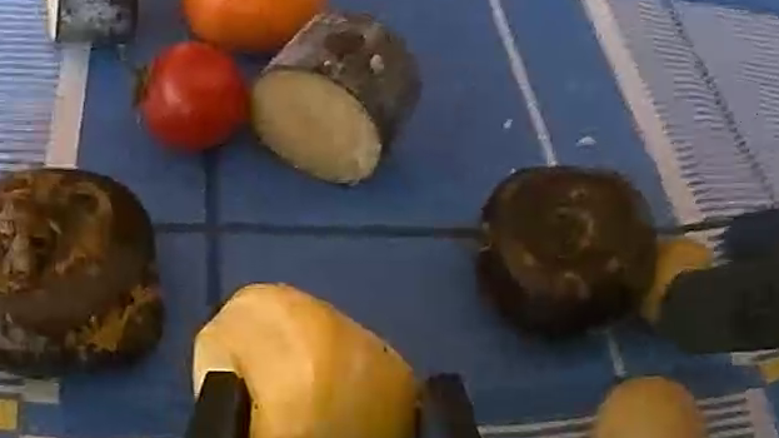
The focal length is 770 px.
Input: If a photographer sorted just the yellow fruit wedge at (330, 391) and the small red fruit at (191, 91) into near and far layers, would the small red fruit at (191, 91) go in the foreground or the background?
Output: The background.
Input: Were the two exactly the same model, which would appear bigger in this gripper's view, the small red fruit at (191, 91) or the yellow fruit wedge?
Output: The yellow fruit wedge.
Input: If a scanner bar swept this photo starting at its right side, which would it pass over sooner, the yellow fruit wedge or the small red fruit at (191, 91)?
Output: The yellow fruit wedge.
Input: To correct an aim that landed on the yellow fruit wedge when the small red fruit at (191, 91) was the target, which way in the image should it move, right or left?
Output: Left.
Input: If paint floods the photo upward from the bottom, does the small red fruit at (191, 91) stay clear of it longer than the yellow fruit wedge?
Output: Yes.
